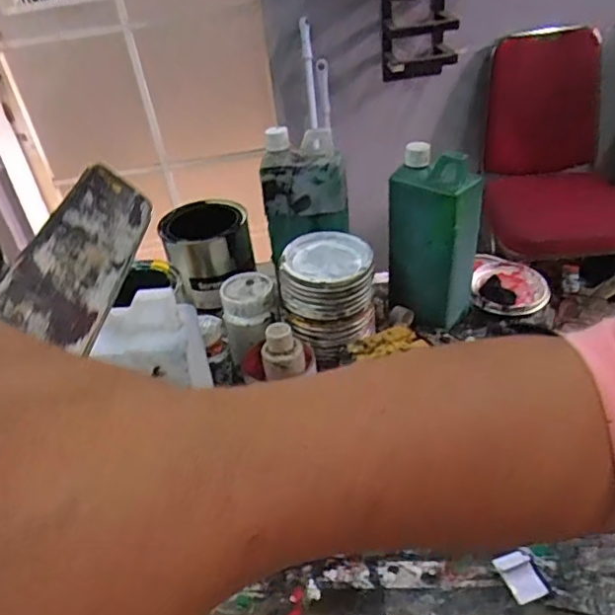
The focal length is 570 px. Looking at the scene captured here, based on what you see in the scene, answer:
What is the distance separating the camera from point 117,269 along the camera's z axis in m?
0.198

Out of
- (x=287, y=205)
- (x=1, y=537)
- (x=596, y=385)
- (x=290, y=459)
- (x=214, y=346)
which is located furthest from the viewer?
(x=287, y=205)

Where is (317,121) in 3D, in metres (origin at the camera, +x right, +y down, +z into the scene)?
(0.031, -0.603, 1.893)

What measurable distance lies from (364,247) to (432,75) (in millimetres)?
1280

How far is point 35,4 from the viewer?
69.34 inches

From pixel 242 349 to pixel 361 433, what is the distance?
19.89 inches

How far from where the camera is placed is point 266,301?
63.8cm

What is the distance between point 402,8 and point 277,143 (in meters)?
1.095

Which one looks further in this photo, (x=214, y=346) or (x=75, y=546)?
(x=214, y=346)

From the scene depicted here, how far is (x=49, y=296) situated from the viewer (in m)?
0.168

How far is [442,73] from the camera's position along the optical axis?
174.6 cm

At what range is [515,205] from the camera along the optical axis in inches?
54.82

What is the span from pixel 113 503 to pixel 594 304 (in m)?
2.134

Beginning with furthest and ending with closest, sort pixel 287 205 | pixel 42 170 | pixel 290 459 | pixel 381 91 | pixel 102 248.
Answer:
pixel 42 170, pixel 381 91, pixel 287 205, pixel 102 248, pixel 290 459

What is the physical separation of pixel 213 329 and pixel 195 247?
13.4 cm

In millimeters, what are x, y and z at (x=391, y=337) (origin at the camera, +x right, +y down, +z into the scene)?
(95, 34, 651)

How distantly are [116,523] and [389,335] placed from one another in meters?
0.570

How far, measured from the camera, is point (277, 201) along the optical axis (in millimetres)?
663

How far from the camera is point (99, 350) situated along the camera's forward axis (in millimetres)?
424

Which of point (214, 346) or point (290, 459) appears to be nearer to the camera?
point (290, 459)

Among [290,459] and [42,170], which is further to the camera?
[42,170]

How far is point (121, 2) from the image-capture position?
1.758m

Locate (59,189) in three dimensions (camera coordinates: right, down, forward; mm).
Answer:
(-930, -443, 2134)
